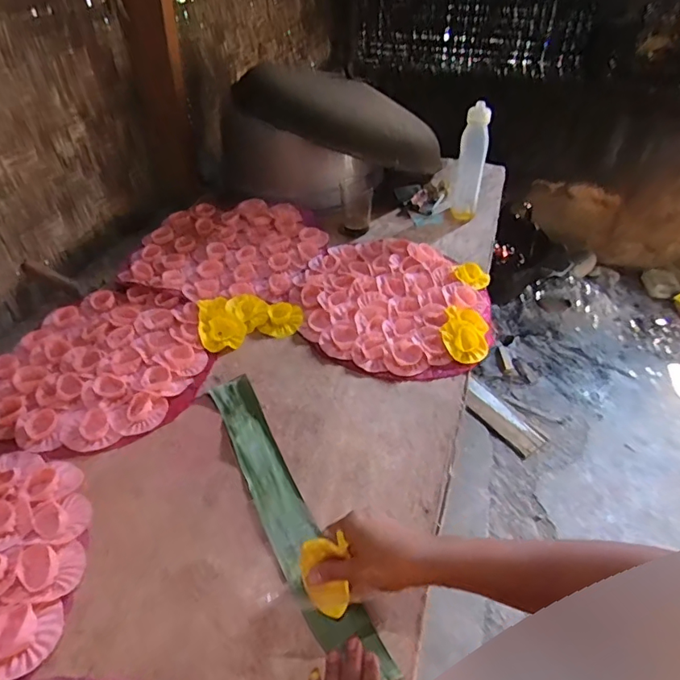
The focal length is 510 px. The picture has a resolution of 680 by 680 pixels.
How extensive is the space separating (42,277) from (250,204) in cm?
42.9

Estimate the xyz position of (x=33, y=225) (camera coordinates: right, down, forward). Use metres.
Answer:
(-0.577, -0.216, 0.957)

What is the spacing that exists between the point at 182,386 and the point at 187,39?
0.94 m

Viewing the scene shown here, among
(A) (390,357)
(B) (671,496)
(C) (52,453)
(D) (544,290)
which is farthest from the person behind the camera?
(D) (544,290)

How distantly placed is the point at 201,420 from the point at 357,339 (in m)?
0.26

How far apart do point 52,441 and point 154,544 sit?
211mm

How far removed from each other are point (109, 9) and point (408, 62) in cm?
154.3

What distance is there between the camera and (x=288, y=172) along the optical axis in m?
1.05

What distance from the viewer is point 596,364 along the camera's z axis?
2.07m

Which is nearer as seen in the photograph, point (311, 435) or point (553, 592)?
point (553, 592)

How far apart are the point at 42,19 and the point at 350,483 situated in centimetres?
92.8

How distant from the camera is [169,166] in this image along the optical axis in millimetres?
1224

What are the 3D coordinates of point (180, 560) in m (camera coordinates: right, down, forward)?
(-0.171, 0.235, 0.542)

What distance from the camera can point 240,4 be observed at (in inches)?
55.00

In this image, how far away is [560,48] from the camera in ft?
6.83

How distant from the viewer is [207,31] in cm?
128.5

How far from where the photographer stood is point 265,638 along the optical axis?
49.0 centimetres

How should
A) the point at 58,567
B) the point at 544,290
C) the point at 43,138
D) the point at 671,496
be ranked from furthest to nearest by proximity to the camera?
1. the point at 544,290
2. the point at 671,496
3. the point at 43,138
4. the point at 58,567

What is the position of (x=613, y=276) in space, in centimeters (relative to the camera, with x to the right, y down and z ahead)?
(131.0, -30.3, 243.3)

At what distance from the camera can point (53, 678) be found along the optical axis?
1.500 ft

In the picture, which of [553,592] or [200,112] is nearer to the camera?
[553,592]

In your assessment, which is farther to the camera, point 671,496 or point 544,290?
point 544,290

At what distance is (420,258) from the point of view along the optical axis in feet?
3.07
